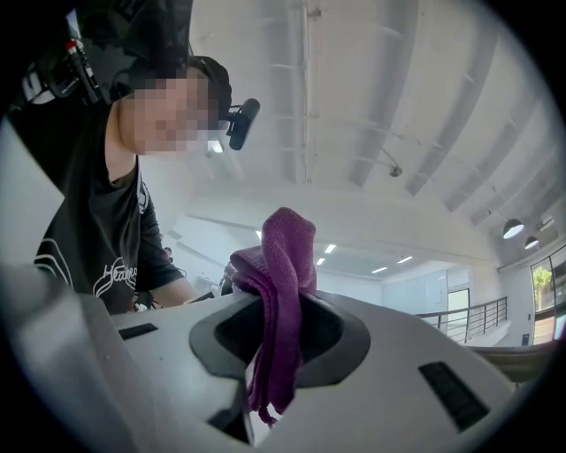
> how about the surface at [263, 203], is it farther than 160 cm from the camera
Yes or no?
Yes
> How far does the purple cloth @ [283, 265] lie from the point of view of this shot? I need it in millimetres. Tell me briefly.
The z-distance from the camera to the purple cloth @ [283, 265] is 97 mm.
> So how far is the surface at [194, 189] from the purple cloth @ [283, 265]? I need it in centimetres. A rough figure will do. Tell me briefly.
distance from the surface at [194, 189] to the purple cloth @ [283, 265] is roughly 435 cm
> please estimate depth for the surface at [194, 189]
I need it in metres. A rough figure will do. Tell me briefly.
From where the picture was taken, the surface at [194, 189] is about 3.44 m away.
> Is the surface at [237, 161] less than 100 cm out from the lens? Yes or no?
No
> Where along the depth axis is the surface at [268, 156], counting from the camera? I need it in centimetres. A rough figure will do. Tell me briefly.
The range from the camera to the surface at [268, 156] is 267 cm.
